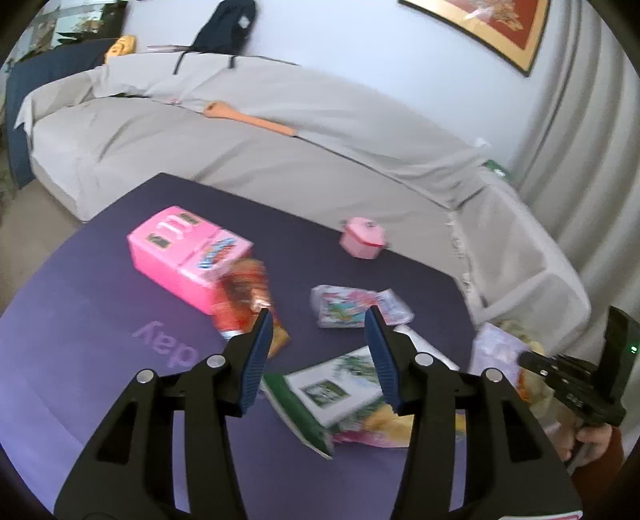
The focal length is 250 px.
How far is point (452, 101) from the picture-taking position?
2.738 feet

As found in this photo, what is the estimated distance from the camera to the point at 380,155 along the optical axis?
2.754 ft

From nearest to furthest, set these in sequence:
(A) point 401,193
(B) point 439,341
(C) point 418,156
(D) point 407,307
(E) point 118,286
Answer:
(E) point 118,286 < (B) point 439,341 < (D) point 407,307 < (A) point 401,193 < (C) point 418,156

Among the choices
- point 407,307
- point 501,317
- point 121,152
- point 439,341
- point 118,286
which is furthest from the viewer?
point 121,152

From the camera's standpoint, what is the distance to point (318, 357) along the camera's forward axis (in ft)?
0.714

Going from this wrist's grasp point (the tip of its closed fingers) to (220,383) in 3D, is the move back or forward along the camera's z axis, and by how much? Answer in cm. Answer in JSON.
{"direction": "back", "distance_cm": 6.4}

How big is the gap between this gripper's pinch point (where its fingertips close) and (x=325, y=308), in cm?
12.9

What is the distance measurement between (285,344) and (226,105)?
40.21 inches

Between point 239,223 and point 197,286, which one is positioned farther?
point 239,223

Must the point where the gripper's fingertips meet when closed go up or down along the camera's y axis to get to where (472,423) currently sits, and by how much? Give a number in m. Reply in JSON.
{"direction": "down", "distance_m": 0.018}

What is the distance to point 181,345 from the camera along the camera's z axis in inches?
6.96

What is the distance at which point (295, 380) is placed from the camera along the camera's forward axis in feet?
0.531

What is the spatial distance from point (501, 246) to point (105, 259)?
74.5 cm

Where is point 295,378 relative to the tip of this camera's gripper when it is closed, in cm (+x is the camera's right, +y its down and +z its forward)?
(-1.6, 5.5, 3.3)

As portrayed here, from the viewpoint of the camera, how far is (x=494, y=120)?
0.808 m

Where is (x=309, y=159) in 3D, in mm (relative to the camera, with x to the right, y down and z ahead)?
(-22, -284, 684)

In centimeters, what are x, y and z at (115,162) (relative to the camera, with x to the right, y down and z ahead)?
(-54.6, -25.3, 45.9)

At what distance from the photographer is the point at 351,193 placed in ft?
1.961

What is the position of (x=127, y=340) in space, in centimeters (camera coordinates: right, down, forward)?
(-16.4, 7.3, 15.5)

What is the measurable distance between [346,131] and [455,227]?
1.691 feet

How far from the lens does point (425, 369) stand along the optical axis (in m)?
0.068

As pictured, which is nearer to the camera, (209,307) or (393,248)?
(209,307)

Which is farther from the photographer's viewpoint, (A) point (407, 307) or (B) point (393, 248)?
(B) point (393, 248)

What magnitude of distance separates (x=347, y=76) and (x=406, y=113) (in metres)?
0.375

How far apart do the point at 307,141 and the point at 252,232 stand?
64.9 centimetres

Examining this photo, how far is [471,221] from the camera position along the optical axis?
0.683 meters

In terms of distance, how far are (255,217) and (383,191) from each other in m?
0.458
